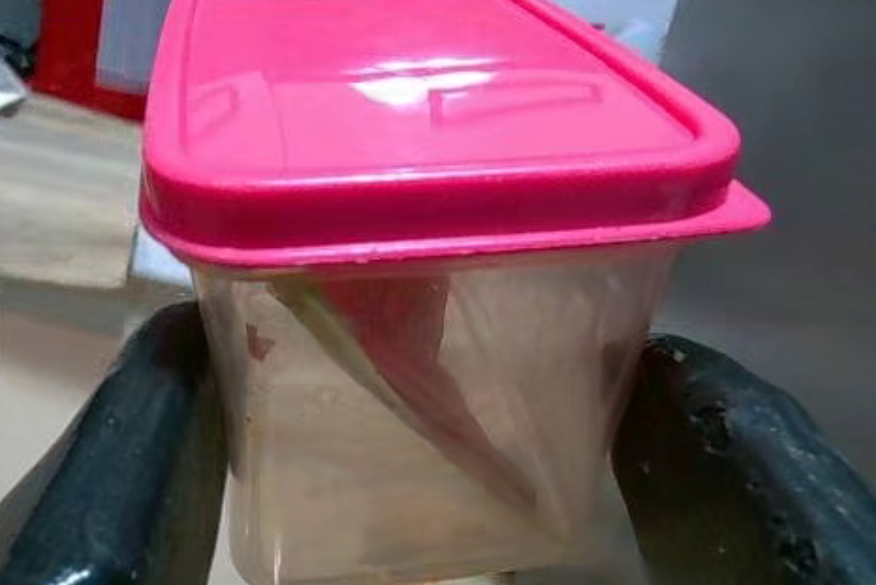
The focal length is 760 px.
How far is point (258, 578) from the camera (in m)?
0.109
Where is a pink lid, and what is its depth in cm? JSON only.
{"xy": [341, 115], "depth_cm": 8.3}
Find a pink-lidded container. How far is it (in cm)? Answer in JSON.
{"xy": [429, 194], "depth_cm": 6.8}
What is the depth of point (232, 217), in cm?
6.7
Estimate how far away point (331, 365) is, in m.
0.083
